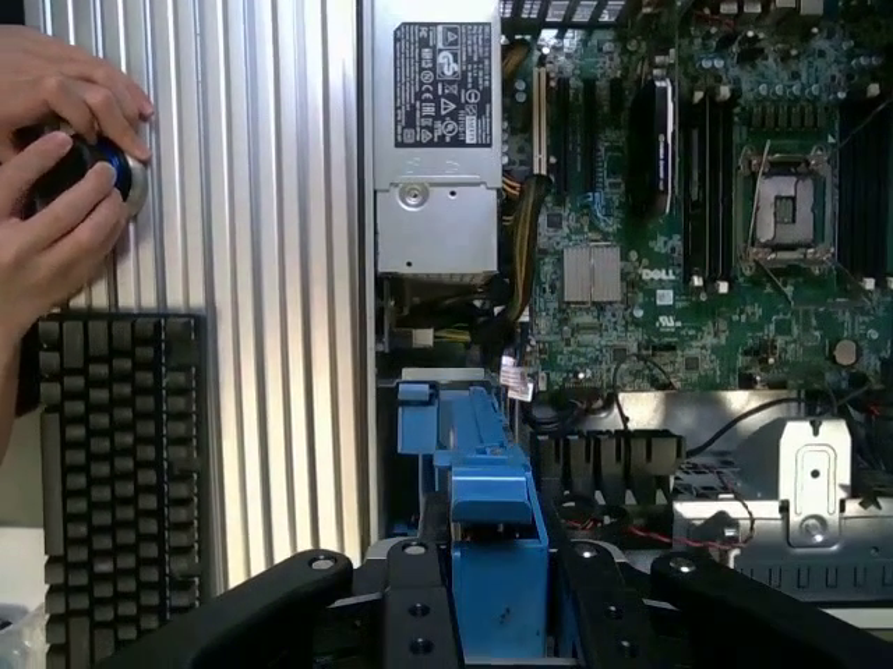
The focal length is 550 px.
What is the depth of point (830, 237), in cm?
43.2
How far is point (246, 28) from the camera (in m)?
0.445
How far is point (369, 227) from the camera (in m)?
0.283
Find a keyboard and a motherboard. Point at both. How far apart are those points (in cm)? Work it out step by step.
Keyboard: at (122, 397), depth: about 42.2 cm
Motherboard: at (712, 145), depth: about 42.1 cm
Gap in the image plane: about 49.7 cm
Depth gap = 42.2 - 42.1 = 0.1 cm
Straight-line distance = sqrt(gap in the image plane^2 + depth gap^2) = sqrt(49.7^2 + 0.1^2) = 49.7 cm
